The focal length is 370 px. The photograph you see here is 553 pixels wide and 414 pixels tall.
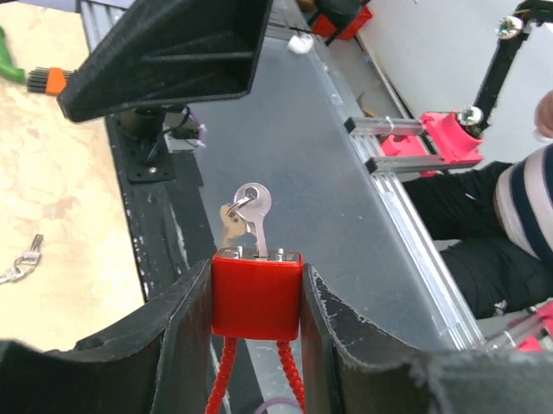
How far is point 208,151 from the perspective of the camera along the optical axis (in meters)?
0.632

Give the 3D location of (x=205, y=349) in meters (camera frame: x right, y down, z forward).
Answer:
(-0.022, 0.044, 0.115)

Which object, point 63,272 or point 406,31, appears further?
point 406,31

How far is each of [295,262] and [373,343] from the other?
6.2 cm

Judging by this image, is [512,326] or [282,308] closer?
[282,308]

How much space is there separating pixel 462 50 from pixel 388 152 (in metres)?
1.694

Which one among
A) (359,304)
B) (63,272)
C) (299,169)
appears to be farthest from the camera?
(299,169)

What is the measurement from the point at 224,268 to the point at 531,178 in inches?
41.36

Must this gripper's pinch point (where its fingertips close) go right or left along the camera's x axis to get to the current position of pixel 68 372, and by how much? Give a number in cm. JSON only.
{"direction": "left", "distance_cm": 1.7}

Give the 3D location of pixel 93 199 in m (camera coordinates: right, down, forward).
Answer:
(-0.249, -0.010, 0.503)

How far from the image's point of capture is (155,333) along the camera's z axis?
0.255ft

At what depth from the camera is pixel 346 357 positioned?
6.0cm

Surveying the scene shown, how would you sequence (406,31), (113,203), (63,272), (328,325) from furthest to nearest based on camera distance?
(406,31) → (113,203) → (63,272) → (328,325)

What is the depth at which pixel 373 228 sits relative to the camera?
2.377ft

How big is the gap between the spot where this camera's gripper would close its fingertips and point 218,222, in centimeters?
42.8

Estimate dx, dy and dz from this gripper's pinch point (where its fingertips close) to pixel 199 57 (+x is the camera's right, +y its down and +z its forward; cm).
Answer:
(-2.5, -8.9, 0.9)

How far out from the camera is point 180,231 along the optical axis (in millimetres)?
531

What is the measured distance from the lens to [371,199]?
0.767m

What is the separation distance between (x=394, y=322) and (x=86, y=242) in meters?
0.493

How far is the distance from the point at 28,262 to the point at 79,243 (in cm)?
5.8

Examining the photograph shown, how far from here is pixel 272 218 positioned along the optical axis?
619mm

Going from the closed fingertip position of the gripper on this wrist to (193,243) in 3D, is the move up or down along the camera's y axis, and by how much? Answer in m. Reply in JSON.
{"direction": "down", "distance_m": 0.027}

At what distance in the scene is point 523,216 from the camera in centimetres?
92.4

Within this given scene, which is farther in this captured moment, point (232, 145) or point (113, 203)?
point (232, 145)

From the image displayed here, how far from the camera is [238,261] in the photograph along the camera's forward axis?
13.1cm

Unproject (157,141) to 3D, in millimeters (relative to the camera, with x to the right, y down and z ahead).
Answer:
(-184, -101, 574)

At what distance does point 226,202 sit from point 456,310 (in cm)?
49.2
